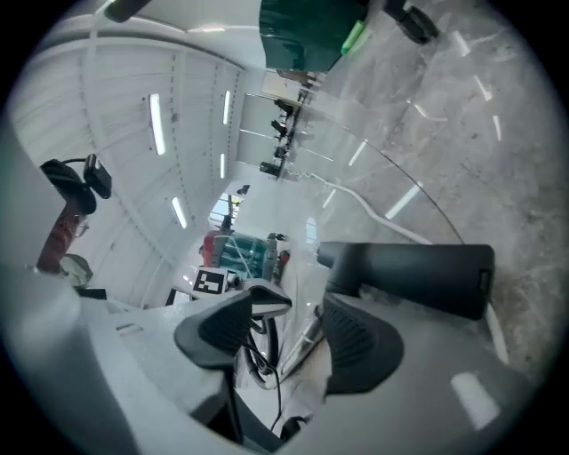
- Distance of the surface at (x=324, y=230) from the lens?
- About 33 cm
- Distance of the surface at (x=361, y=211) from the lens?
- About 21 cm
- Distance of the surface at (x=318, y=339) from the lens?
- About 20 cm
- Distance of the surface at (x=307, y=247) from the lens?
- About 43 cm
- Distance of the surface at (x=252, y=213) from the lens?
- About 204 cm
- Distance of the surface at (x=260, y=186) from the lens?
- About 255 cm
